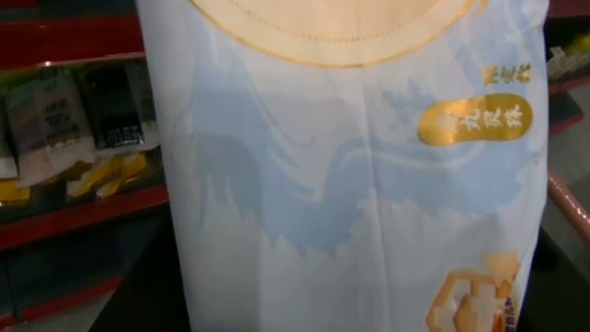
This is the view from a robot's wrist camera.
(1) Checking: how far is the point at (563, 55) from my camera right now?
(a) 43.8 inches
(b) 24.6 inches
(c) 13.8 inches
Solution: (a)
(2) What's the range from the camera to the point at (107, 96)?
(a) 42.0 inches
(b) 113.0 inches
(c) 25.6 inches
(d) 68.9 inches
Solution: (c)
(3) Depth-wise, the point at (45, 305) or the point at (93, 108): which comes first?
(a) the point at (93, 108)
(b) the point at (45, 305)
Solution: (a)
